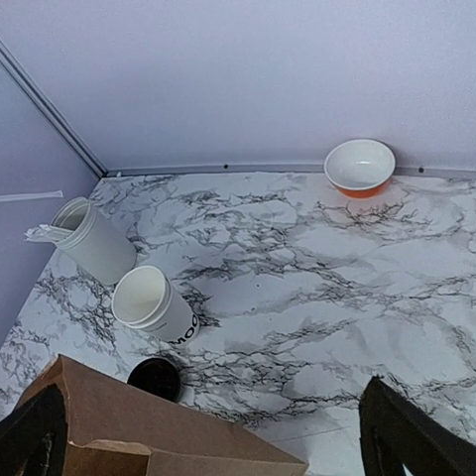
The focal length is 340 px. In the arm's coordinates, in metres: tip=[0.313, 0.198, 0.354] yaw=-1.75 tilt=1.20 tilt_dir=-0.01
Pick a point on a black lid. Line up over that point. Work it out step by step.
Black lid: at (155, 376)
Where the gripper would land: (332, 450)
Gap right in the image ≈ -0.244 m
Gap up in the image ≈ 0.135 m
Image right, in the arm's axes = (cos(yaw), sin(yaw)) = (cos(-1.75), sin(-1.75)) = (-0.178, -0.984)
Image up, in the arm's axes = (-sin(yaw), cos(yaw)) = (0.984, -0.178)
Move = gap right × image right + gap up × image up = -0.244 × (-0.178, -0.984) + 0.135 × (0.984, -0.178) = (0.176, 0.216) m
Target = tip + move = (0.313, 0.198) + (0.176, 0.216) = (0.489, 0.414) m
Length of the move = √(0.176² + 0.216²) = 0.279 m
Lined up before moving (within 0.02 m)? 0.279 ≥ 0.02, so no
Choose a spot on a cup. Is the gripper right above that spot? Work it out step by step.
Cup: at (149, 304)
Where the gripper would land: (332, 450)
Gap right in the image ≈ -0.200 m
Gap up in the image ≈ 0.204 m
Image right, in the arm's axes = (cos(yaw), sin(yaw)) = (cos(-1.75), sin(-1.75)) = (-0.178, -0.984)
Image up, in the arm's axes = (-sin(yaw), cos(yaw)) = (0.984, -0.178)
Move = gap right × image right + gap up × image up = -0.200 × (-0.178, -0.984) + 0.204 × (0.984, -0.178) = (0.236, 0.160) m
Target = tip + move = (0.313, 0.198) + (0.236, 0.160) = (0.549, 0.358) m
Length of the move = √(0.236² + 0.160²) = 0.285 m
Lined up (within 0.02 m)? 0.285 ≥ 0.02, so no
